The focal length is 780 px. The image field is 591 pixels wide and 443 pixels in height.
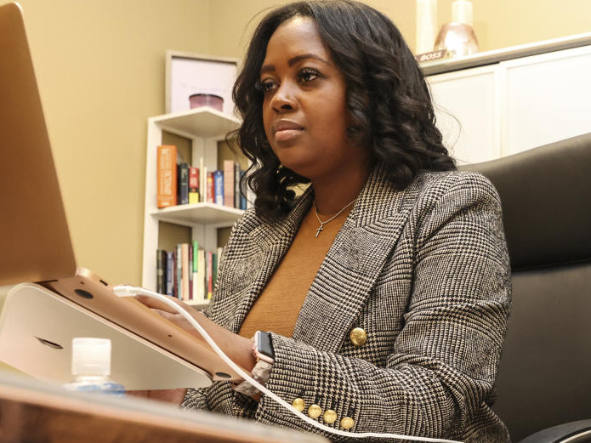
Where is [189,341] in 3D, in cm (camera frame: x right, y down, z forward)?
(-10, 11, 72)

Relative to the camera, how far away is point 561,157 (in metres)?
1.40

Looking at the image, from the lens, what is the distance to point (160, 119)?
3.67 metres

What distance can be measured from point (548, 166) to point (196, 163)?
2.63 metres

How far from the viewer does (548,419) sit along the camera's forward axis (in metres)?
1.30

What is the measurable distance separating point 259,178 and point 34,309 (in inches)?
36.2

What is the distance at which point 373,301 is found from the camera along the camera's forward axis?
1.15m

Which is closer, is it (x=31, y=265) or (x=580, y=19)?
(x=31, y=265)

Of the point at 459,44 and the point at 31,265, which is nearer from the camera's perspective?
the point at 31,265

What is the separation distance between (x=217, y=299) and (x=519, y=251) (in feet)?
1.88

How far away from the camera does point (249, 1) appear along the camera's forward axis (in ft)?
13.5

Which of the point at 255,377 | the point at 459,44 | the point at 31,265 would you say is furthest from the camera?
the point at 459,44

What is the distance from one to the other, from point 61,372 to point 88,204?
2662 millimetres

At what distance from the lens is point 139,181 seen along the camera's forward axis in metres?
3.69

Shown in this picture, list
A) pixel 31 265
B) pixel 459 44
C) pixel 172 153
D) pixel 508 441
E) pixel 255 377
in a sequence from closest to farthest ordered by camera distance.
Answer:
pixel 31 265 → pixel 255 377 → pixel 508 441 → pixel 459 44 → pixel 172 153

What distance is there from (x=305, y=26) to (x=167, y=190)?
2.30 m

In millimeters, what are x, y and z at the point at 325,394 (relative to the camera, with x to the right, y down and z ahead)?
(34, 199, 900)

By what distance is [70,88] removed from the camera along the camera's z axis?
11.3ft

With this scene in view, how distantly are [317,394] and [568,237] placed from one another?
71cm

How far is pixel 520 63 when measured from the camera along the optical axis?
9.25ft

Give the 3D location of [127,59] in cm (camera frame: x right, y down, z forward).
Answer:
(-79, -77, 374)

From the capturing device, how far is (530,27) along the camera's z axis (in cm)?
319
